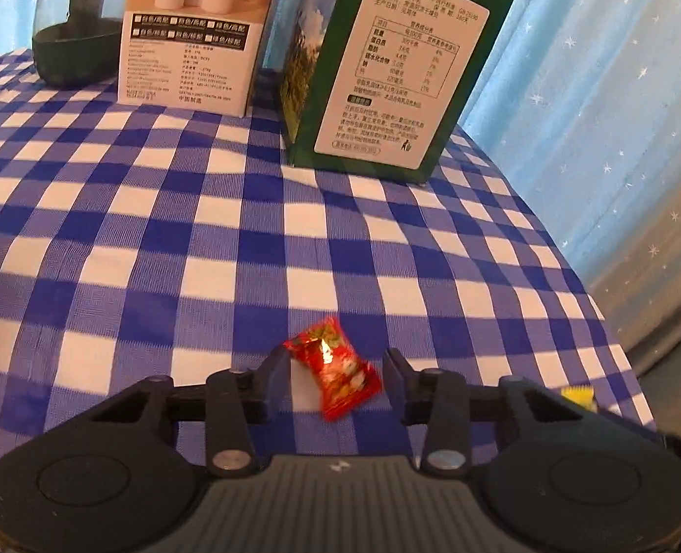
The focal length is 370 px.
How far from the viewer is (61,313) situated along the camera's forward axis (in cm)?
14.2

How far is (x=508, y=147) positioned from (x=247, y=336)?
62.5 cm

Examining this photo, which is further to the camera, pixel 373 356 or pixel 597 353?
pixel 597 353

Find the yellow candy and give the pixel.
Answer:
(578, 393)

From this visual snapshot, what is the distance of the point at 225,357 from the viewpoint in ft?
0.531

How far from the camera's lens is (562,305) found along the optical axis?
269 mm

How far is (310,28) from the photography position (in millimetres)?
232

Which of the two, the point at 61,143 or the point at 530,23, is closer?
the point at 61,143

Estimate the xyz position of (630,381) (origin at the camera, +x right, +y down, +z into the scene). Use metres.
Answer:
(0.258, 0.096, 0.242)

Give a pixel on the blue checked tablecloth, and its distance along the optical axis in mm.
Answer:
(202, 250), 196 mm

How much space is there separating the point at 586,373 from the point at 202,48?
41.5cm

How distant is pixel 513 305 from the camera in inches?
9.81

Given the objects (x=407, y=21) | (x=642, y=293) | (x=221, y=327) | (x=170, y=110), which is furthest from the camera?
(x=642, y=293)

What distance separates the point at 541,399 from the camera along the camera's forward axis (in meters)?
0.079

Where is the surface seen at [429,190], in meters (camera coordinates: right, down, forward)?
(0.081, -0.078, 0.320)

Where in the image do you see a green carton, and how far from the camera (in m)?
[389, 64], 0.226 m

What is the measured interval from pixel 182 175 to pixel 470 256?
0.220 metres

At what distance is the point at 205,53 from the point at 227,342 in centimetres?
25.3

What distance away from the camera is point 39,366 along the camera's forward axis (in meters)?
0.122

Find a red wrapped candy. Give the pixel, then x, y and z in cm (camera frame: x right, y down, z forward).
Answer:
(333, 369), at (-0.3, 4.2, 16.4)

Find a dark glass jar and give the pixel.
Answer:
(74,29)

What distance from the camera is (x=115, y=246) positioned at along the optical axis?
0.177 m
